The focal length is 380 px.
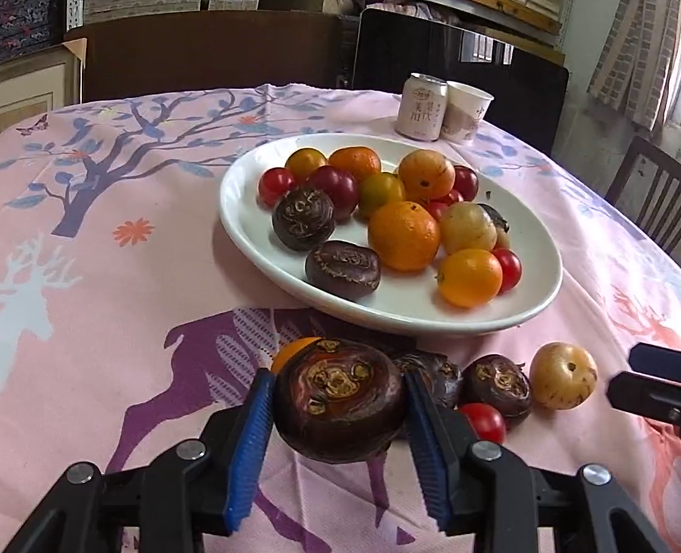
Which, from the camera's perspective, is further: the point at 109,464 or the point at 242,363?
the point at 242,363

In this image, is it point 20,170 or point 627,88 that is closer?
point 20,170

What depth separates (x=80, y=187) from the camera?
0.939 ft

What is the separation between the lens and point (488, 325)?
177mm

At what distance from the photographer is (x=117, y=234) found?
0.242 metres

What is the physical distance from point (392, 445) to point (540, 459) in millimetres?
80

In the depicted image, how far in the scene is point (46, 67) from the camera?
74.0 centimetres

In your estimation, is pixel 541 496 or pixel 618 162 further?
pixel 618 162

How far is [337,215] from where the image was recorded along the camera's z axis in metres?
0.264

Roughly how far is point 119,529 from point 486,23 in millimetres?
1713

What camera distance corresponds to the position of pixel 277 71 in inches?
42.25

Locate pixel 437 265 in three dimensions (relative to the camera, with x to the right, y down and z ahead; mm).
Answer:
(67, -8, 254)

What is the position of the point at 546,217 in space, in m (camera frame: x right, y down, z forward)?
(0.226, -0.066, 0.368)

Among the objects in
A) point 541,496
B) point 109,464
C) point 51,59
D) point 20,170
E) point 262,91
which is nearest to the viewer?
point 541,496

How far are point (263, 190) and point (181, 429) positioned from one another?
0.179 metres

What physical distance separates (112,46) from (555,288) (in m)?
1.251

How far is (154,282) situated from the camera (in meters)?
0.213

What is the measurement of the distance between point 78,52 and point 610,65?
6.237ft

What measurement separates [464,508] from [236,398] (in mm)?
127

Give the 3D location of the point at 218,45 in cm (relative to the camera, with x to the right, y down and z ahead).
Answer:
(-37.0, -71.2, 96.1)

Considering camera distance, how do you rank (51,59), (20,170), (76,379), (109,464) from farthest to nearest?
1. (51,59)
2. (20,170)
3. (76,379)
4. (109,464)

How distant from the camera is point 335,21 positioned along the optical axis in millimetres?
1025

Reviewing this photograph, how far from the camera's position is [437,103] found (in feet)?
1.536
